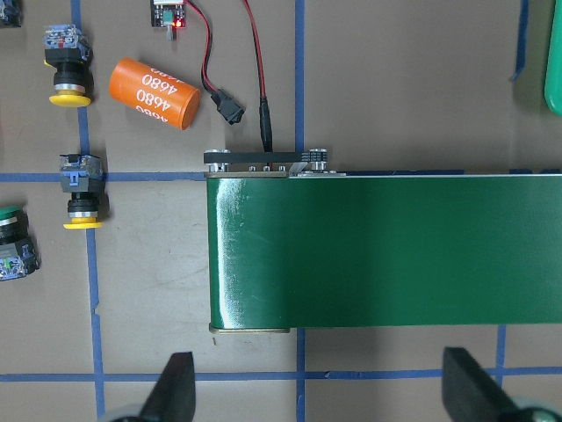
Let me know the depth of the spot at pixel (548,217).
~396 millimeters
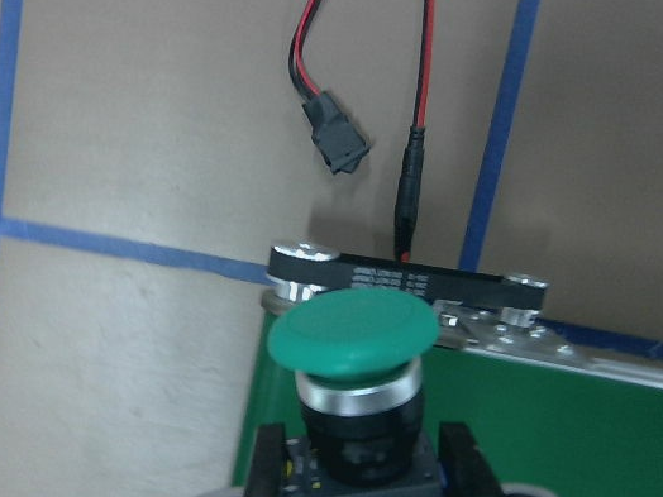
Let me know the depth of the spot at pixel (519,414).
~234 millimeters
